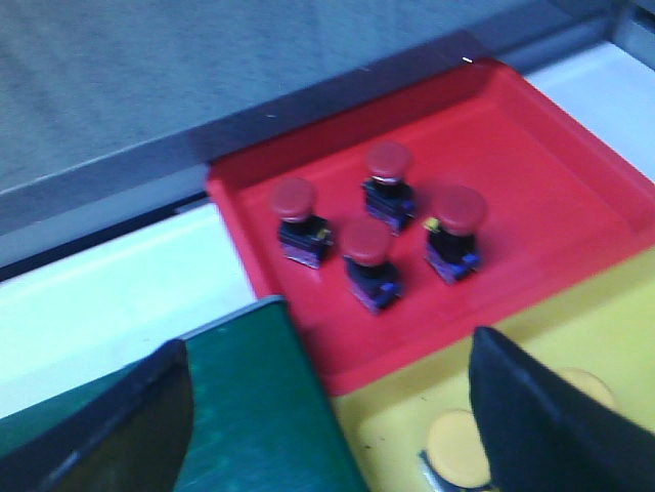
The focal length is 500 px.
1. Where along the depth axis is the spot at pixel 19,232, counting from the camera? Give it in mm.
Around 437 mm
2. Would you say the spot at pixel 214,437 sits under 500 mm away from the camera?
Yep
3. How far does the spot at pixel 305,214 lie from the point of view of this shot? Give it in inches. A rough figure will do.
Around 15 in
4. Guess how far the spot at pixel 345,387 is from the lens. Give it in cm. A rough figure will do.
Around 33 cm
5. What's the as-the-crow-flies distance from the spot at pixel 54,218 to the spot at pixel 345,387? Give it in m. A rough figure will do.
Around 0.29 m
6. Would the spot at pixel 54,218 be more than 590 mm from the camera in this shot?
Nope
